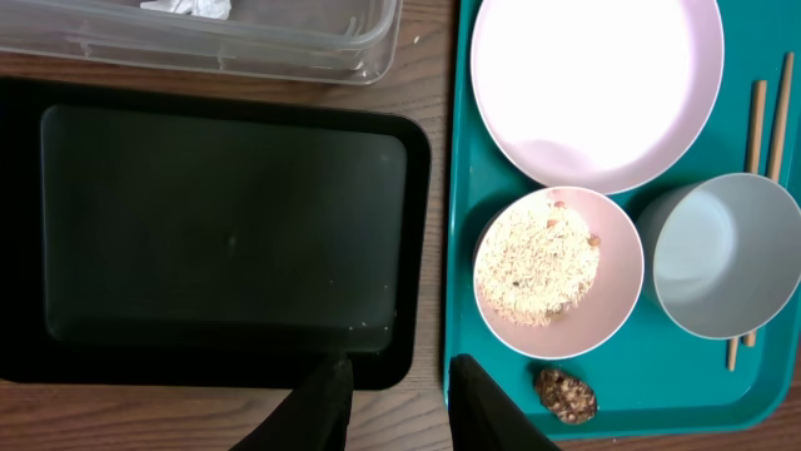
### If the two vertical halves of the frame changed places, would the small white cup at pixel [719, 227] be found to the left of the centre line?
yes

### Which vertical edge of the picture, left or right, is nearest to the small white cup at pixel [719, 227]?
right

